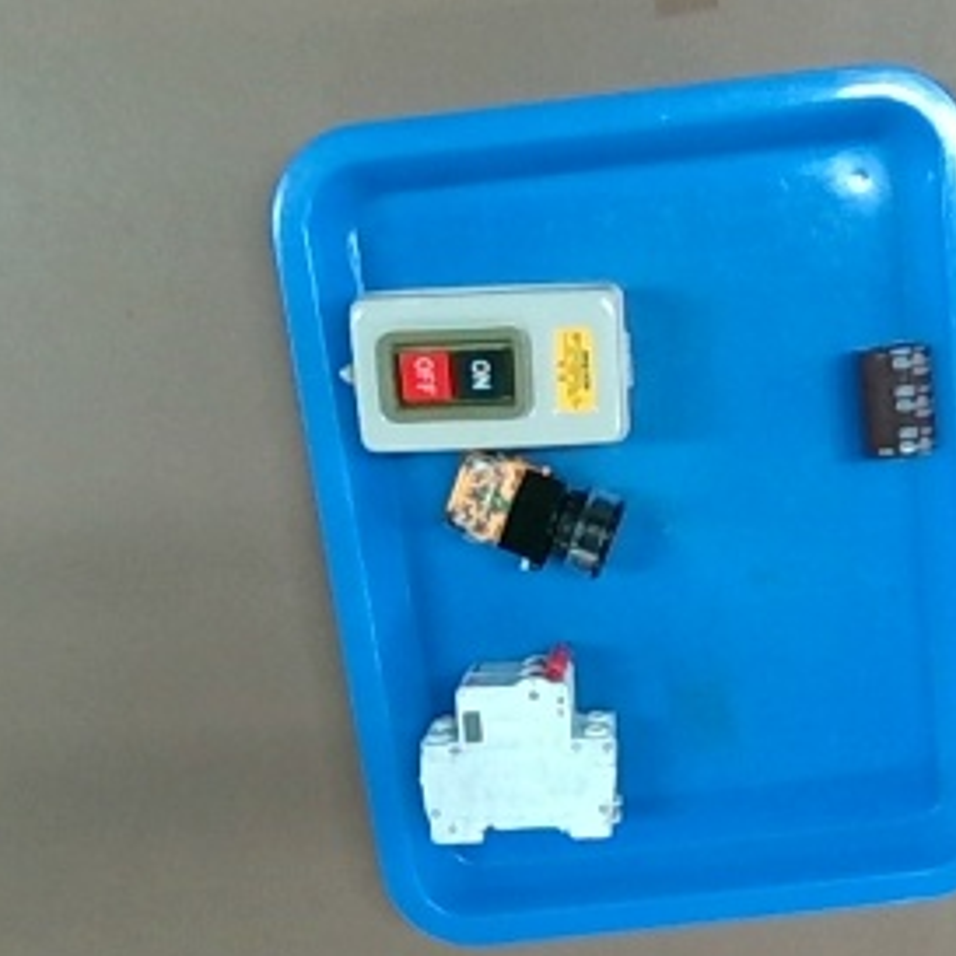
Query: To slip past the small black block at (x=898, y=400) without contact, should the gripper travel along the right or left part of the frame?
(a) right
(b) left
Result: (b)
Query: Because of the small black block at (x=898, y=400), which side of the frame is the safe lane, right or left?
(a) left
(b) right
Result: (a)
